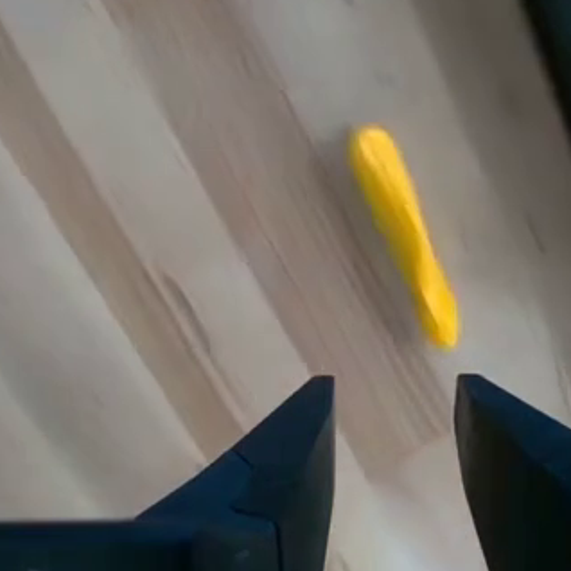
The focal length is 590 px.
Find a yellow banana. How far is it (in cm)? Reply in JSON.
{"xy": [403, 236], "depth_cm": 16.7}
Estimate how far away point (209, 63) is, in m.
0.163
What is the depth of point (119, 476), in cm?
20.5
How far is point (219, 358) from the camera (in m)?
0.191
